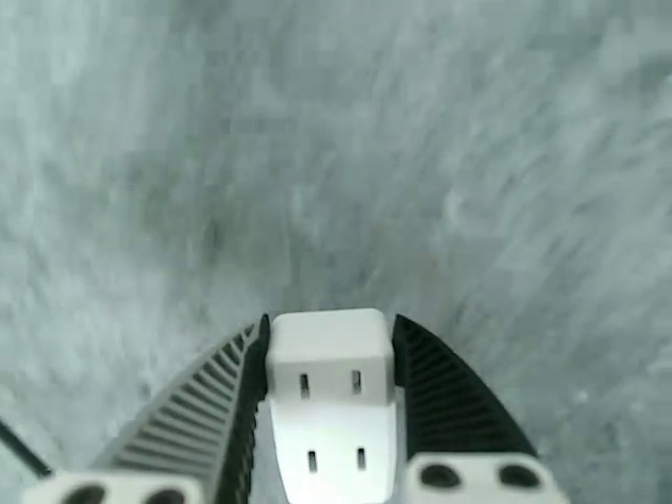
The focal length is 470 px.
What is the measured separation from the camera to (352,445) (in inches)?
4.61

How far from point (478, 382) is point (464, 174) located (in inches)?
2.37

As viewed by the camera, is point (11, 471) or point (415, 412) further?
point (11, 471)

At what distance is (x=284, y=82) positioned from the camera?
0.14 m

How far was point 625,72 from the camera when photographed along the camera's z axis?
120 millimetres

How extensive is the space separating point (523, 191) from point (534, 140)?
1.4 cm

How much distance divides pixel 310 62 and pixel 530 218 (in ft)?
0.25

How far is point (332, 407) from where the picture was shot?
114mm

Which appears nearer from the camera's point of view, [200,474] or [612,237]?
[200,474]

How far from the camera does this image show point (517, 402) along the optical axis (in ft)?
0.48

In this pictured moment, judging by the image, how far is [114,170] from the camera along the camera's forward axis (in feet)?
0.51

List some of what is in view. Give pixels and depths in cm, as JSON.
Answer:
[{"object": "white outlet socket", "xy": [331, 394], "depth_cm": 11.3}]

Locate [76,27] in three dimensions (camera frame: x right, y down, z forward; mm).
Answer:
(-80, -70, 147)

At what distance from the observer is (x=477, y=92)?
128mm

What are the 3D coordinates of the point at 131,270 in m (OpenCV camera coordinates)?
(-0.069, 0.006, 0.162)

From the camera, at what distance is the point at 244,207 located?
0.15 m

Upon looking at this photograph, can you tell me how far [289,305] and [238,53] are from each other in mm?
78

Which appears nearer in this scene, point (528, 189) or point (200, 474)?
point (200, 474)
